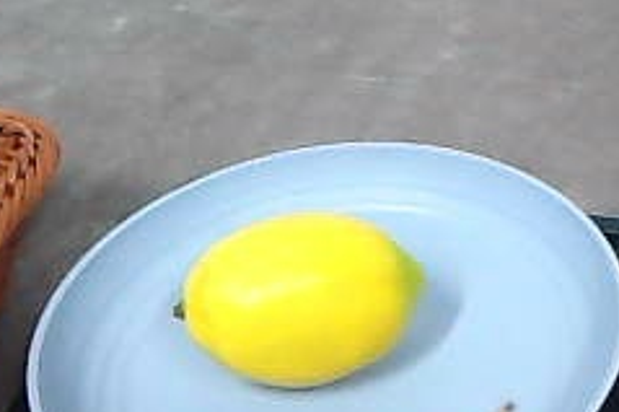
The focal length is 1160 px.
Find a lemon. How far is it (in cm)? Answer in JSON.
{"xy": [299, 299], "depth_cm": 36.3}
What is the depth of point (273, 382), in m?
0.378
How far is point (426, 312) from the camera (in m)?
0.422
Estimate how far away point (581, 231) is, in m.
0.420
